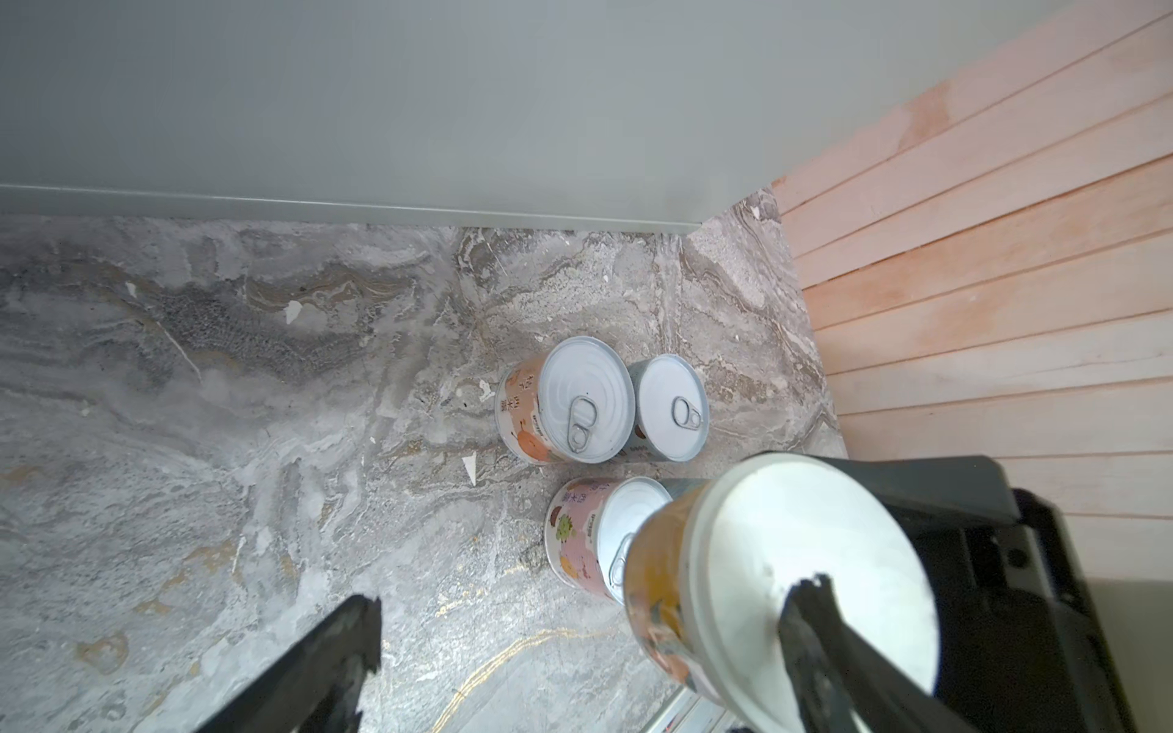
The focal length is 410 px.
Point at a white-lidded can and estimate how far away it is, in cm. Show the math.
Position in the image: (568, 393)
Opposite edges: (497, 401), (634, 398)
Span in the image = √((634 − 497)² + (401 − 398)²) = 137 px
Actual span ≈ 9.2 cm
Distance from the camera = focal length × actual span ÷ span in the image = 410 × 9.2 ÷ 137 = 27.5 cm
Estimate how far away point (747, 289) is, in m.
0.51
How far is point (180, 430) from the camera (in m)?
0.19
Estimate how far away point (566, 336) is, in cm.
33.4
